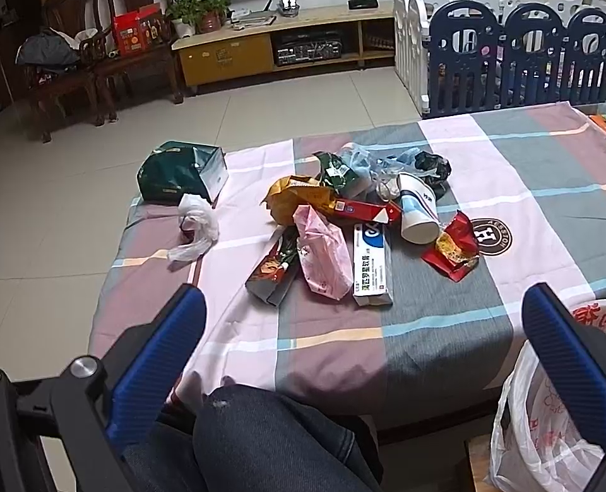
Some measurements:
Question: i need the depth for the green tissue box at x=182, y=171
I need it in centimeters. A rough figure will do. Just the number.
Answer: 66

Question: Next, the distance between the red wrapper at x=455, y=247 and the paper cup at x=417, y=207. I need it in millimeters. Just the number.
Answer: 75

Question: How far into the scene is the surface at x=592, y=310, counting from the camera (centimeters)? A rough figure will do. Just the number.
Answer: 38

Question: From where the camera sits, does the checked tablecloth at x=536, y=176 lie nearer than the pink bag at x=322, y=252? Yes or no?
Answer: No

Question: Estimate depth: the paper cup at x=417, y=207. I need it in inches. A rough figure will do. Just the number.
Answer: 20

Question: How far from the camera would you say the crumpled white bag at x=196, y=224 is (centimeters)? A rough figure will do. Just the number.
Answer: 57

